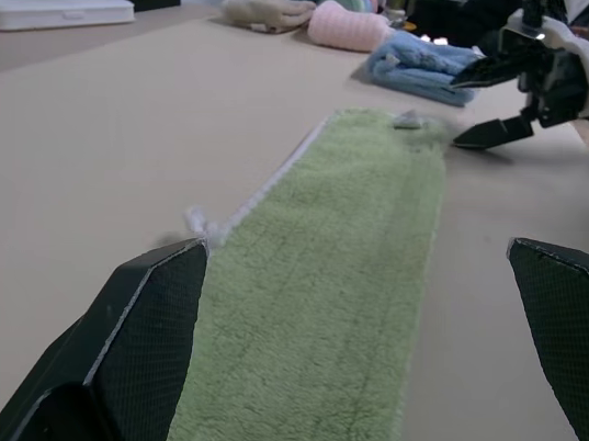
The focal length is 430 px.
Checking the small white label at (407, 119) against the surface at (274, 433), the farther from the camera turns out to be the small white label at (407, 119).
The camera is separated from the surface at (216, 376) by 16.5 cm.
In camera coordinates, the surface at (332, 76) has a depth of 54.7 cm.
